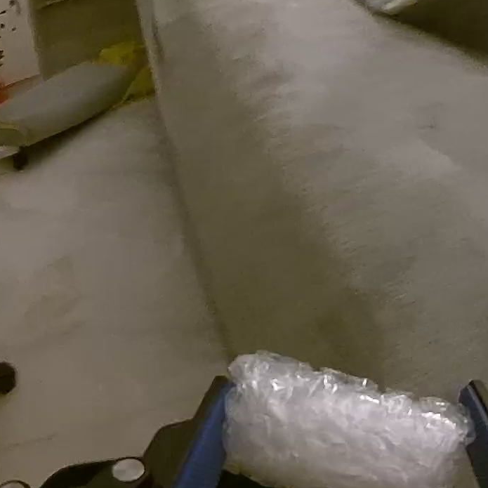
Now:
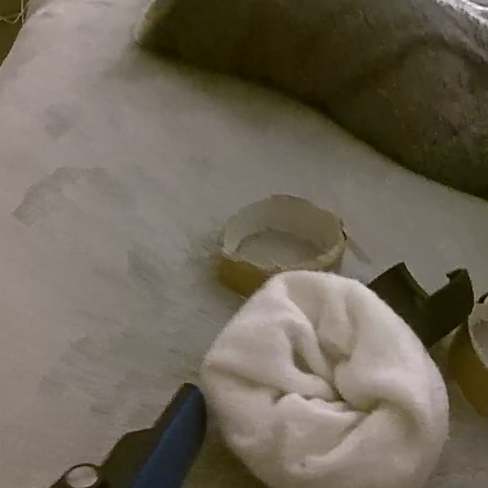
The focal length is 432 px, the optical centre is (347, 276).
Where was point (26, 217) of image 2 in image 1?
[441, 131]
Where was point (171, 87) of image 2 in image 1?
[455, 55]
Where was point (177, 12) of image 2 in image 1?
[444, 0]
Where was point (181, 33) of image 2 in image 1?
[449, 14]
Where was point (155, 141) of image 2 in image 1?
out of view
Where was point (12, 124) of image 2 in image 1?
[329, 62]
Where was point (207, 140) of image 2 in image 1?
out of view
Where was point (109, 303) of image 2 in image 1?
out of view
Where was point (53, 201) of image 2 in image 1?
[454, 123]
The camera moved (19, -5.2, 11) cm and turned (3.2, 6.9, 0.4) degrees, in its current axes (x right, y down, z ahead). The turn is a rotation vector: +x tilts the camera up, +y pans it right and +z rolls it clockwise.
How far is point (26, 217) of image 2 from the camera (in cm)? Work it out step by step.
In image 1: (441, 131)
Lens distortion: too large to triangulate
Estimated depth: about 17.2 cm
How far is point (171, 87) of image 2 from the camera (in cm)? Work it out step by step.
In image 1: (455, 55)
Lens distortion: too large to triangulate
Estimated depth: about 28.5 cm
